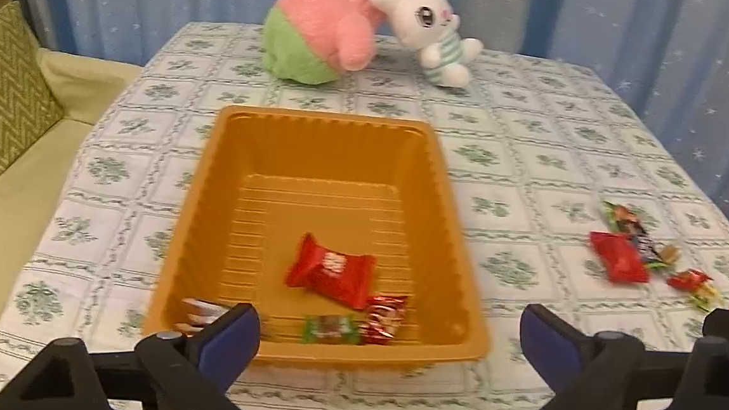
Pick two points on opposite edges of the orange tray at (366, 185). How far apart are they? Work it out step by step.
Physical span ≈ 21.4 cm
Edge pixels: (176, 227), (465, 252)
Span in the image = √((465 - 176)² + (252 - 227)²) = 290 px
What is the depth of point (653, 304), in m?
0.412
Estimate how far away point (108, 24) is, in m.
1.088
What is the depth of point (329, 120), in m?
0.460
